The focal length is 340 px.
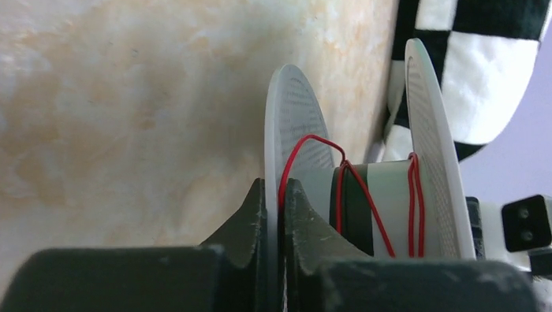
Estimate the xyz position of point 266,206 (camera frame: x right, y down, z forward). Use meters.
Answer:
(-0.003, 0.016, 0.112)

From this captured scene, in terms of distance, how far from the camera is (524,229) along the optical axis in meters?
0.265

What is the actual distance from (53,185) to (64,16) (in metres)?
0.054

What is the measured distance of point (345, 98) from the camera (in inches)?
14.40

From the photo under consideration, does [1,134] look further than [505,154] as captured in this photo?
No

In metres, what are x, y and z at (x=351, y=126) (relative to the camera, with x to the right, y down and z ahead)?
(0.091, -0.036, 0.410)

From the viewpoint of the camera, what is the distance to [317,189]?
17.8cm

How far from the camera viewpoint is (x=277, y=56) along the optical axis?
0.222 metres

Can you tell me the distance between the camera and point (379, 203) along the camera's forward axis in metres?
0.168

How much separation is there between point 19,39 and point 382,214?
15.6cm

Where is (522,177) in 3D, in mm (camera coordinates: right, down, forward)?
(535, 47, 731)

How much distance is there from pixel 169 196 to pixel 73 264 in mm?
132

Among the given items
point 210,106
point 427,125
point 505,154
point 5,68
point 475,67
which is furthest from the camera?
point 505,154

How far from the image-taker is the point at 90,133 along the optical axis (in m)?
0.120

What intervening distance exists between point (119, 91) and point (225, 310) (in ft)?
0.354

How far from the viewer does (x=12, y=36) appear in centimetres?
9.3

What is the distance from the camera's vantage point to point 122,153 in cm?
13.4

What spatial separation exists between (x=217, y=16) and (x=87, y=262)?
151mm

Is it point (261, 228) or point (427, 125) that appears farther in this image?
point (427, 125)

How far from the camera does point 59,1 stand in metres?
0.101

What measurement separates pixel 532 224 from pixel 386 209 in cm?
17.4

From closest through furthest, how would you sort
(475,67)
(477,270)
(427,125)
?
1. (477,270)
2. (427,125)
3. (475,67)

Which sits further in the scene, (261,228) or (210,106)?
(210,106)
